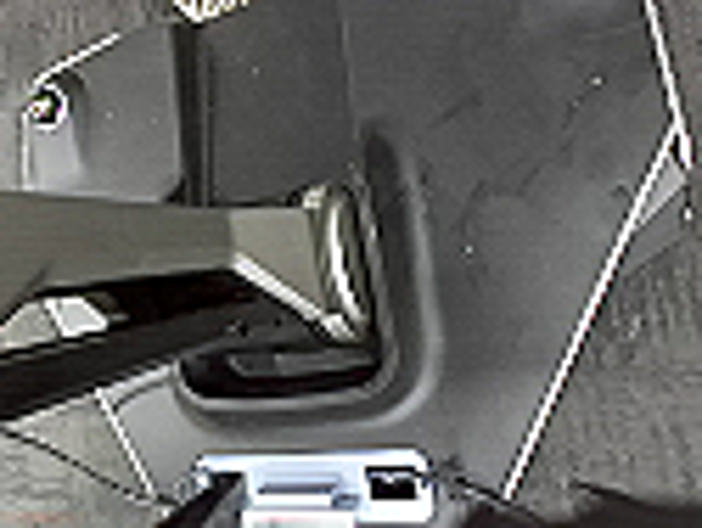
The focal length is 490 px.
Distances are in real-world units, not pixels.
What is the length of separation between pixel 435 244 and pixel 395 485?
0.649ft

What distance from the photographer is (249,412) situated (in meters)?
0.442

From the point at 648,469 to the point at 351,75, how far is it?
0.613 m

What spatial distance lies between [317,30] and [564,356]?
15.08 inches

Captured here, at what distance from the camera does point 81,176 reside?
1.768 ft

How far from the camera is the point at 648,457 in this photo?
25.29 inches

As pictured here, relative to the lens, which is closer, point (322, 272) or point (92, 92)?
point (322, 272)

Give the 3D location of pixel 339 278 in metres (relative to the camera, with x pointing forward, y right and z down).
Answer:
(0.353, -0.008, 0.010)

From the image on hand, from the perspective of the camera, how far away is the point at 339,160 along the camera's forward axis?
463 millimetres

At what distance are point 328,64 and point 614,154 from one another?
0.272 m

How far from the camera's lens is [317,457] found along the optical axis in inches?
16.46

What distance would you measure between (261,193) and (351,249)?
6.26 inches

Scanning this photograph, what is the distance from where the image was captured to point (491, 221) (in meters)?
0.391

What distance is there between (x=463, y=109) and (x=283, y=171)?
18.0cm

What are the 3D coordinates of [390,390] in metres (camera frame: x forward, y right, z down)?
(0.397, 0.032, 0.102)

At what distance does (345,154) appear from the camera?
46.2cm

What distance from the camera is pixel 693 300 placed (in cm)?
61.7

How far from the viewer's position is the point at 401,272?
402mm

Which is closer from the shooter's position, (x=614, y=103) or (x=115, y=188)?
(x=614, y=103)

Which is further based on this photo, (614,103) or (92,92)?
(92,92)

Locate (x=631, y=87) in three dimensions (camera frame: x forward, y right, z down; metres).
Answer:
(0.365, 0.204, -0.129)
